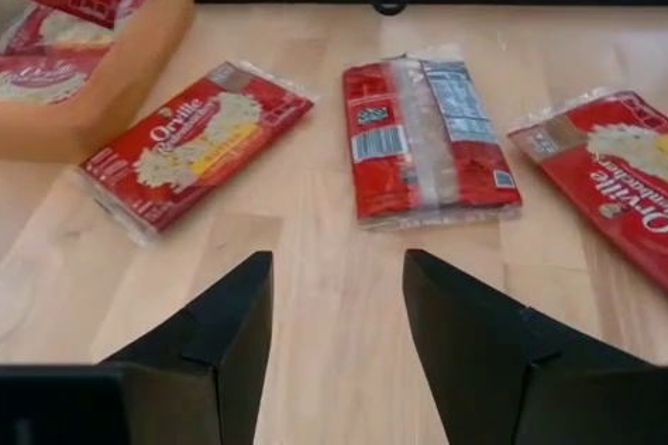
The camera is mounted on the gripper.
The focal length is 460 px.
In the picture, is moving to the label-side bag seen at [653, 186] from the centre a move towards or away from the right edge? towards
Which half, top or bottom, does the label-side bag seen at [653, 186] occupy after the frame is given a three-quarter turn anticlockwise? bottom
